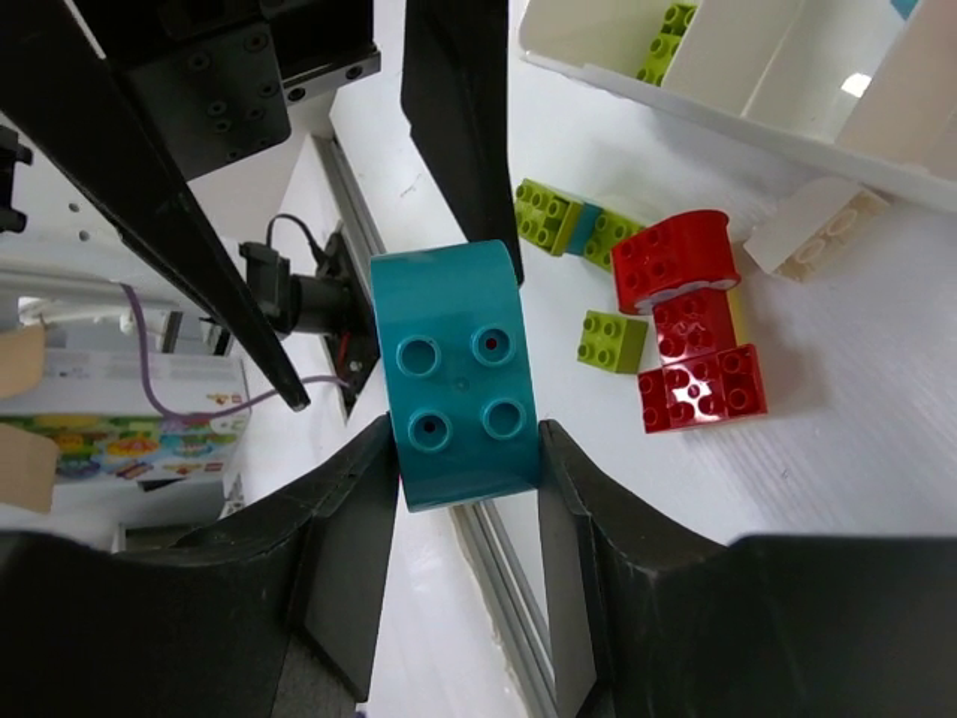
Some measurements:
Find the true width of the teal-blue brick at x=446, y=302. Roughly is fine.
around 0.03 m
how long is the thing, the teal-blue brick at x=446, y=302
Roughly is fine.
around 0.06 m
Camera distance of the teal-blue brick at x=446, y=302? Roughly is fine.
around 0.13 m
